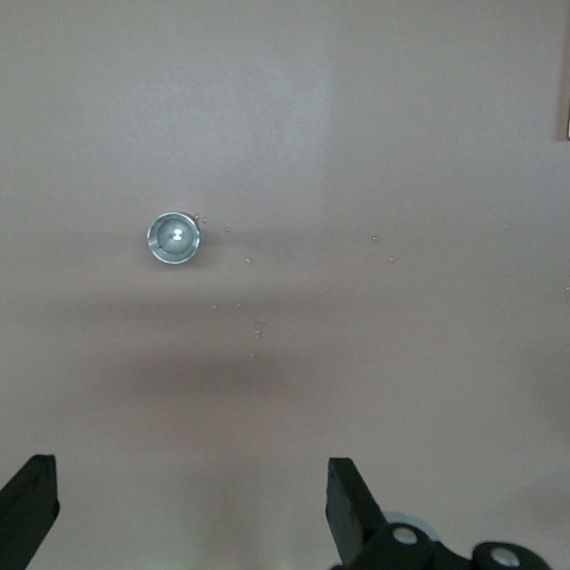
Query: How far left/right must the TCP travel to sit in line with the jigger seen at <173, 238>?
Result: 1.9 in to the left
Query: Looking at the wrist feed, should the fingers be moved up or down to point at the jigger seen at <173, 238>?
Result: up
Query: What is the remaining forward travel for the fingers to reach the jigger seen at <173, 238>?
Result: 15.2 in
